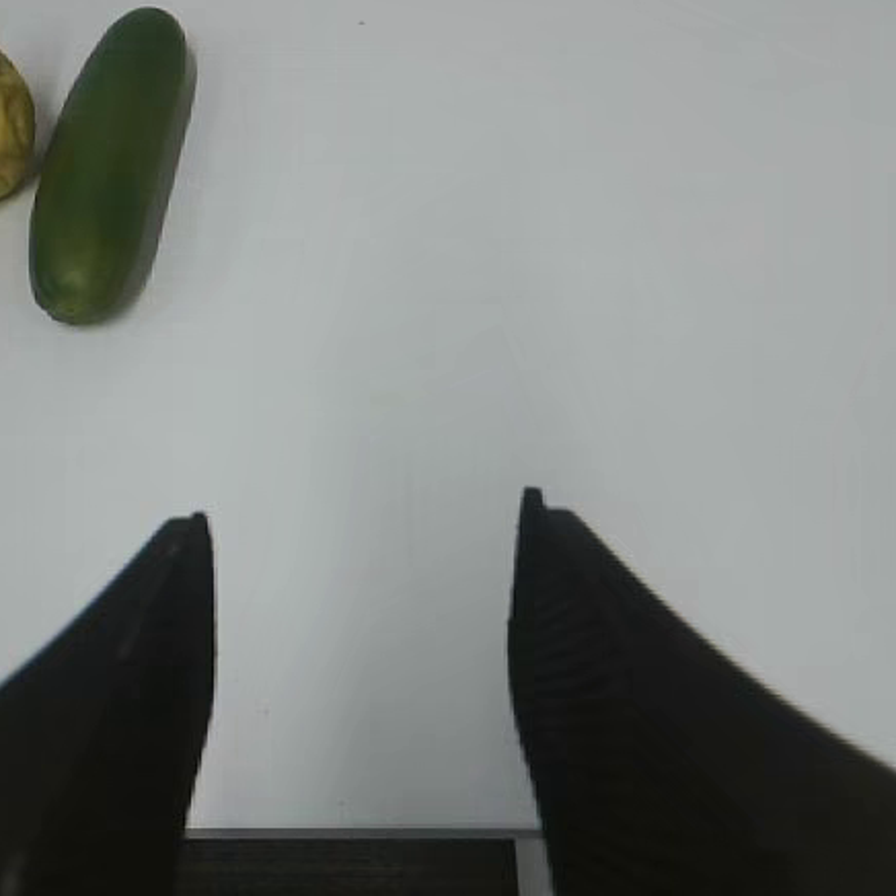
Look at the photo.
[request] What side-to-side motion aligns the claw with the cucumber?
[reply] Left 9.8 centimetres.
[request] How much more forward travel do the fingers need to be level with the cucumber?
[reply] 31.4 centimetres.
